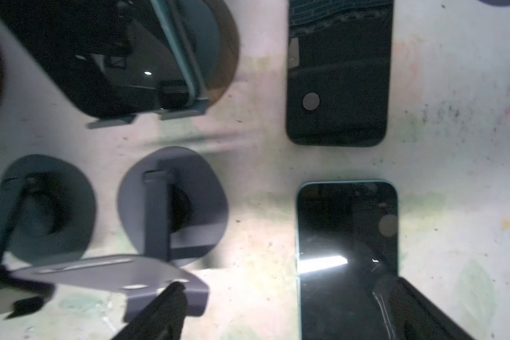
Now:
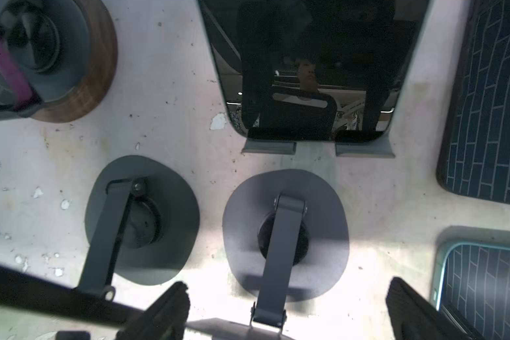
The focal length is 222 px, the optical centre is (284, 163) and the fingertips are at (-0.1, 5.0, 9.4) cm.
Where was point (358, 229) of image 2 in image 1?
[231, 188]
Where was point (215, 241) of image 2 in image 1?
[113, 219]
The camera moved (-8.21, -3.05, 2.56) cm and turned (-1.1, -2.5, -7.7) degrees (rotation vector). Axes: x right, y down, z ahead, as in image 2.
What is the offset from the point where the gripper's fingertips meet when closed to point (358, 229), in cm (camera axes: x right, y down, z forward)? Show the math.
Match in image 1: (231, 188)
Lens distortion: small
Corrected for the turn = (231, 188) rotated by (1.1, 2.5, 7.7) degrees = (239, 177)
Shift in x = 239 - 358 = -119 px
Pixels from centre = 239 - 284 = -45 px
Depth = (focal length * move right - pixels from centre * move ahead) / shift = (222 * (-8.21) - (-45) * 2.56) / (-119) = (-1822.62 - (-115.2)) / (-119) = -1707.42 / (-119) = 14.3 cm
Right of the camera ~ 4.7 cm
Down from the camera ~ 4.0 cm
Offset = (right, down, depth) - fingertips = (4.7, 4.0, 14.3) - (-0.1, 5.0, 9.4) = (4.8, -1.0, 4.9) cm
Would the fingertips close on that exact spot? no
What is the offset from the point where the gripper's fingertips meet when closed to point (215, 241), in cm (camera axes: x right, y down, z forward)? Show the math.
Match in image 1: (113, 219)
Lens distortion: small
Corrected for the turn = (113, 219) rotated by (1.1, 2.5, 7.7) degrees = (123, 191)
Shift in x = 123 - 215 = -92 px
Pixels from centre = 123 - 284 = -161 px
Depth = (focal length * move right - pixels from centre * move ahead) / shift = (222 * (-8.21) - (-161) * 2.56) / (-92) = (-1822.62 - (-412.16)) / (-92) = -1410.46 / (-92) = 15.3 cm
Right of the camera ~ -4.8 cm
Down from the camera ~ 5.0 cm
Offset = (right, down, depth) - fingertips = (-4.8, 5.0, 15.3) - (-0.1, 5.0, 9.4) = (-4.7, 0.0, 5.9) cm
Would the fingertips close on that exact spot? no
